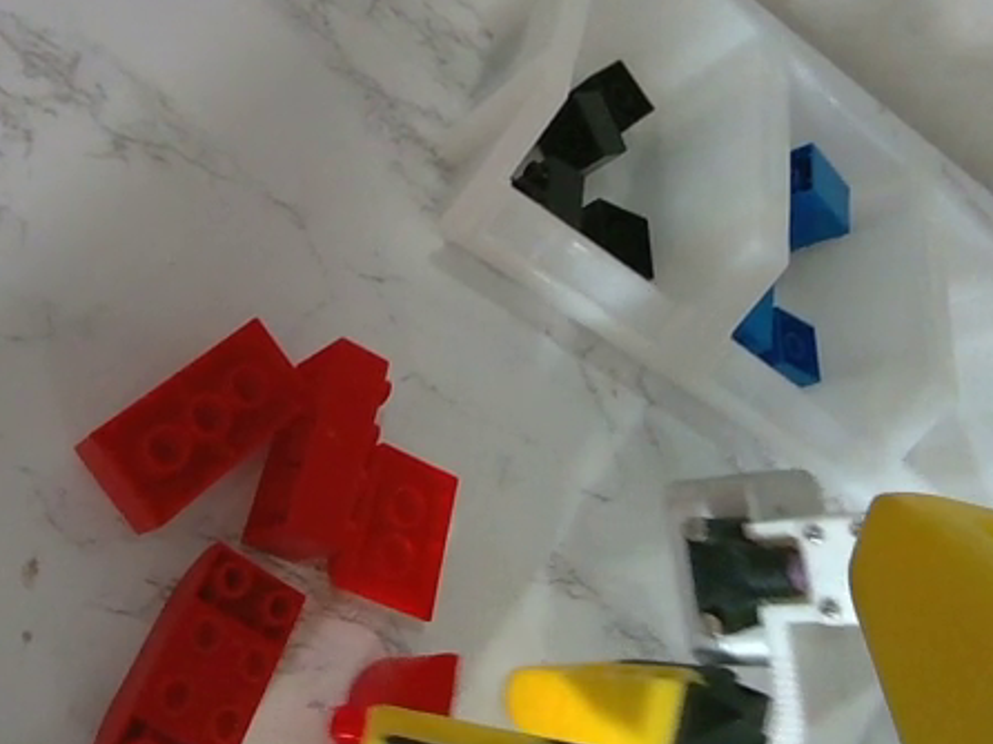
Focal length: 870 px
**Question:** Thinking about the red lego @ 156,455, would the blue lego @ 820,219 need to go farther away from the camera or closer to the camera to end up in the same spot?
**Answer:** closer

**Question:** If the gripper fingers can only open to 6 cm, is the red lego @ 156,455 narrow enough to fit between them?
**Answer:** yes

**Question:** In this image, would the blue lego @ 820,219 be right or left of the red lego @ 156,455?
**Answer:** right

**Question:** As seen in the frame, should the blue lego @ 820,219 be carried up or down to reach the red lego @ 156,455?
**Answer:** down

